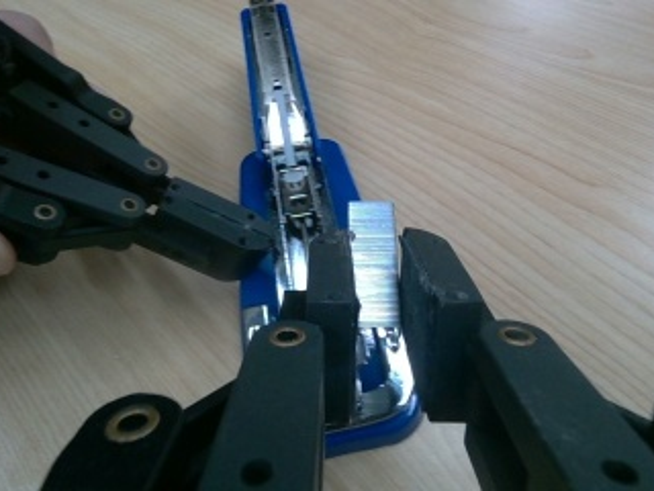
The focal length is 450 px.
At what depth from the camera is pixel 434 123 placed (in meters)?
0.227

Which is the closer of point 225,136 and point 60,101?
point 60,101

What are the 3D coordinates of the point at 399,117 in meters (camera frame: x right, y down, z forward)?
(0.038, -0.067, 0.232)

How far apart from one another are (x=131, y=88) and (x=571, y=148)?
243 millimetres

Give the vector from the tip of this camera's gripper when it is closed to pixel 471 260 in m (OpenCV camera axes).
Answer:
(0.046, 0.000, 0.066)

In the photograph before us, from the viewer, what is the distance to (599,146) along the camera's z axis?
0.209 metres

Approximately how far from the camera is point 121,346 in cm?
16.9

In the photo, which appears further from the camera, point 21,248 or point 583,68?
point 583,68

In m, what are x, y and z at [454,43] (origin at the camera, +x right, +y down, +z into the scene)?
(0.078, -0.123, 0.267)

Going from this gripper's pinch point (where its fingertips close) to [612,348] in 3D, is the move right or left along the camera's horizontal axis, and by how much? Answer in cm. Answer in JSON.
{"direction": "right", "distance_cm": 8.8}

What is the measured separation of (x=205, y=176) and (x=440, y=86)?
136 mm

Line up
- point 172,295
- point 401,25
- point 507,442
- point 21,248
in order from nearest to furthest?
point 507,442 → point 21,248 → point 172,295 → point 401,25

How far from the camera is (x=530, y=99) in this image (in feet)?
0.765

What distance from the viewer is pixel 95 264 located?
192 millimetres

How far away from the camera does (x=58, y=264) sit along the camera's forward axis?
0.635 ft

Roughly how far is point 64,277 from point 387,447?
14.8cm

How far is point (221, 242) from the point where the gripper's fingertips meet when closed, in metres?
0.058

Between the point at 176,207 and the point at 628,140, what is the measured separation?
0.687 feet

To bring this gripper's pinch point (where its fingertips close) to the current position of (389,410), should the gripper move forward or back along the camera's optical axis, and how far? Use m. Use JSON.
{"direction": "forward", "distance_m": 0.021}

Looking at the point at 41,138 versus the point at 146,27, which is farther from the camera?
the point at 146,27

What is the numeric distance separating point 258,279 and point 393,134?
10.9cm

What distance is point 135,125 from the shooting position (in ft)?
0.800

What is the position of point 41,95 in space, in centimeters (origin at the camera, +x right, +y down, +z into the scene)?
(-8.8, -4.7, 13.9)

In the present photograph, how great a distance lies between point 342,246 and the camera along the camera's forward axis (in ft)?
0.294

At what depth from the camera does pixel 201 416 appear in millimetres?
62

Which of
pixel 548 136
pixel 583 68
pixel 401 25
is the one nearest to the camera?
pixel 548 136

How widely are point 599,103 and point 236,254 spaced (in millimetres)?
205
